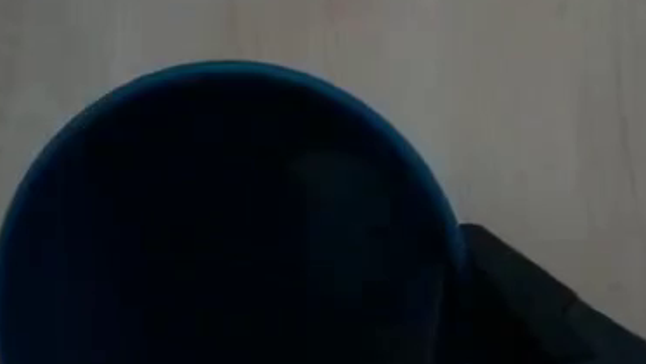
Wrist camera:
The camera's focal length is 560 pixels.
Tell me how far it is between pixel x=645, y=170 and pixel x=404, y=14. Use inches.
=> roughly 3.8 in
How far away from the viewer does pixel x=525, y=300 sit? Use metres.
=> roughly 0.070 m
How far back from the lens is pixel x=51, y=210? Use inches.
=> roughly 4.2 in
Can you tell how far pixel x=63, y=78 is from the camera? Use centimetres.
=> roughly 22.5 cm
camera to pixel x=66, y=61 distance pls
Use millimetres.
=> roughly 226 mm
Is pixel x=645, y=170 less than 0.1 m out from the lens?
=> no
